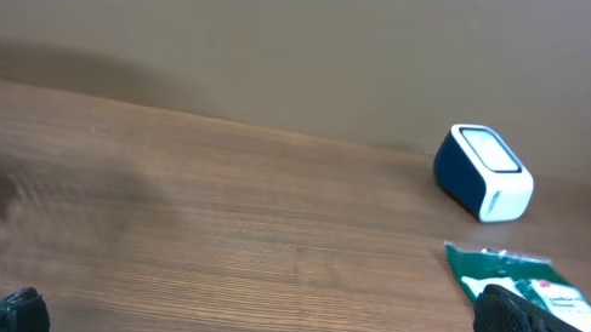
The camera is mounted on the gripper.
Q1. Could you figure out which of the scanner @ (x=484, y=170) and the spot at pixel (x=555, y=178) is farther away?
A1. The spot at pixel (x=555, y=178)

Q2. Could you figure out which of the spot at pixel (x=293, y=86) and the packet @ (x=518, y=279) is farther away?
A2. The spot at pixel (x=293, y=86)

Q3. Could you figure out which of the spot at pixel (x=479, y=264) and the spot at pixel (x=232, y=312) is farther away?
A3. The spot at pixel (x=479, y=264)

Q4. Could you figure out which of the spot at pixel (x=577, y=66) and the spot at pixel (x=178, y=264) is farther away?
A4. The spot at pixel (x=577, y=66)

